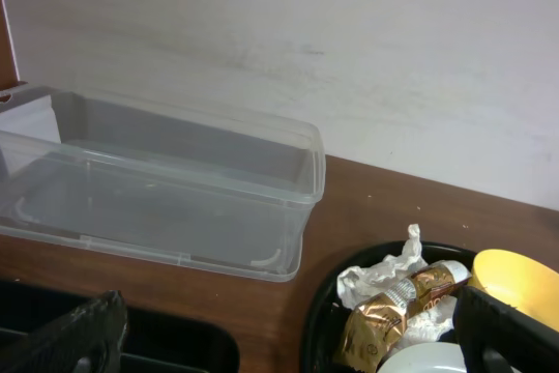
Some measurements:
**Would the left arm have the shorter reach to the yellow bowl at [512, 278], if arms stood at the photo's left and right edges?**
no

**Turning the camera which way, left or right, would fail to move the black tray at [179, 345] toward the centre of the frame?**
right

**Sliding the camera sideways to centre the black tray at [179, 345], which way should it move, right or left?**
left

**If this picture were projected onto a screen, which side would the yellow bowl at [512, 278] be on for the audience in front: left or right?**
right

